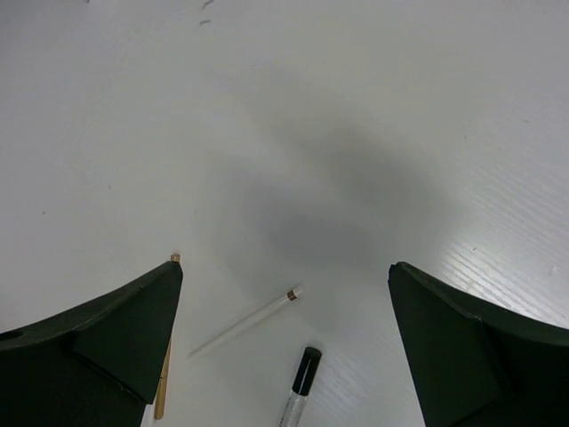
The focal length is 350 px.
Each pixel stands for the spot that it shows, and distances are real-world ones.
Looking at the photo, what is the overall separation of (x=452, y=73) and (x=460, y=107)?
25 millimetres

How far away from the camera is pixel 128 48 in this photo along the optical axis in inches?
13.30

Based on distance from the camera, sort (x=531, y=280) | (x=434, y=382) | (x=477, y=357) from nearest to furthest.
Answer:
1. (x=477, y=357)
2. (x=434, y=382)
3. (x=531, y=280)

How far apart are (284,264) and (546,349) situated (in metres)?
0.23

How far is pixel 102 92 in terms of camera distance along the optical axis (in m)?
0.35

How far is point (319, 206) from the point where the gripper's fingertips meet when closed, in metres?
0.13

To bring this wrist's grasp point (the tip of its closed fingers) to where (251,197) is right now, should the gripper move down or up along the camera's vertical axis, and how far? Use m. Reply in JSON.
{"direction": "up", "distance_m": 0.038}

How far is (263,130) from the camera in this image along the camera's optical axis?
0.29m

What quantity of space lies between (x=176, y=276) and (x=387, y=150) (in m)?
0.18

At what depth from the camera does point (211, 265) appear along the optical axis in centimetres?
30.6

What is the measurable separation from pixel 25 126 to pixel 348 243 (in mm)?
376

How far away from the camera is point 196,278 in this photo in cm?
31.1

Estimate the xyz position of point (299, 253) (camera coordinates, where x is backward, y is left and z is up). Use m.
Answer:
(-0.281, -0.007, -0.028)

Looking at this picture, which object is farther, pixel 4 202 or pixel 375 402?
pixel 4 202

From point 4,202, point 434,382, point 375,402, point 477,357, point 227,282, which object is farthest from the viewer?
point 4,202

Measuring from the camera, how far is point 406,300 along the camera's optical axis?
0.421 ft

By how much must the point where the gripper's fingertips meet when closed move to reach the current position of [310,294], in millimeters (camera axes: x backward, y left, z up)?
(-129, -18, -39)

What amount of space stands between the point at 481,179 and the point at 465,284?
0.07m

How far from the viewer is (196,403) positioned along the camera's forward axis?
0.31 metres

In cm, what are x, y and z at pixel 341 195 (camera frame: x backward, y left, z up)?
(-27.0, -3.9, 1.7)

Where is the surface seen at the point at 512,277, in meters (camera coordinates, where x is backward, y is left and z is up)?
(-0.233, -0.149, -0.040)

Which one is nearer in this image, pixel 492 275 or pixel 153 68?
pixel 492 275

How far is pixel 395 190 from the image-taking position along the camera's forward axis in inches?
10.14

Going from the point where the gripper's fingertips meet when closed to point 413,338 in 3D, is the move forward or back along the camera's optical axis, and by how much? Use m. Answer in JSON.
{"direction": "back", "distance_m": 0.028}

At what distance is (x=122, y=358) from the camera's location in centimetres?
9.6

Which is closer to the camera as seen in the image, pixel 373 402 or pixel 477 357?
pixel 477 357

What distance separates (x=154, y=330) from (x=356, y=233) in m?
0.18
